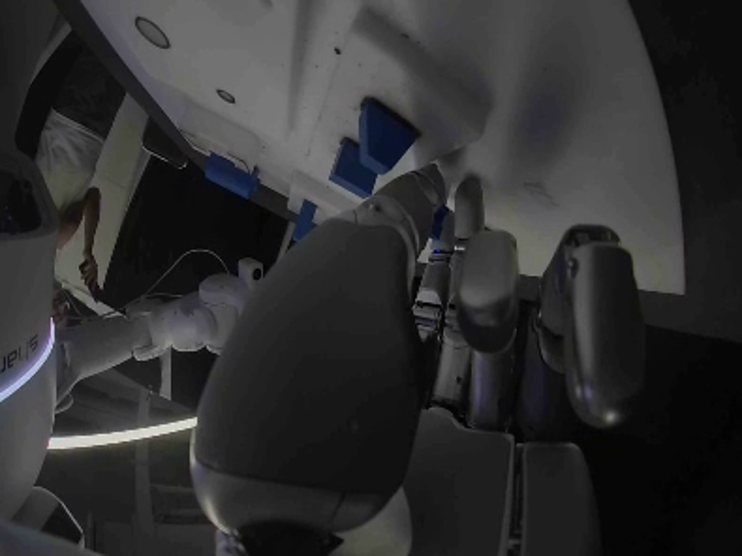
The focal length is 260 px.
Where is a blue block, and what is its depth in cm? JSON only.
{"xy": [386, 138], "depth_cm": 8.8}
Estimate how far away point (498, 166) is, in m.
0.105
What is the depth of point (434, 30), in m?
0.062
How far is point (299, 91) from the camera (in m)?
0.112
